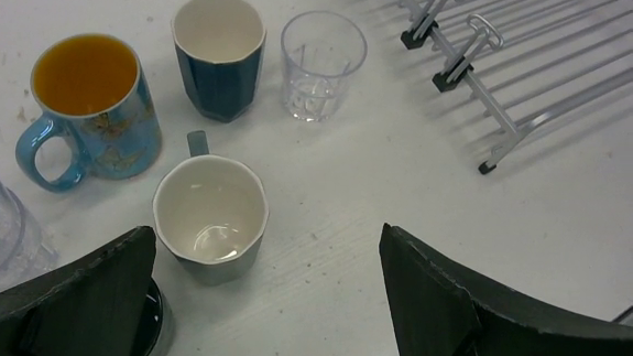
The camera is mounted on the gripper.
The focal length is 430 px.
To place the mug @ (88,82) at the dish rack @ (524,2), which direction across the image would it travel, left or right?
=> Right.
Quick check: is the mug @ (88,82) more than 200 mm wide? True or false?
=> False.
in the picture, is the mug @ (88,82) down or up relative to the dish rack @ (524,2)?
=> Down.
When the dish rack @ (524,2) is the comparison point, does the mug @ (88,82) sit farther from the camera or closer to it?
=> Closer.
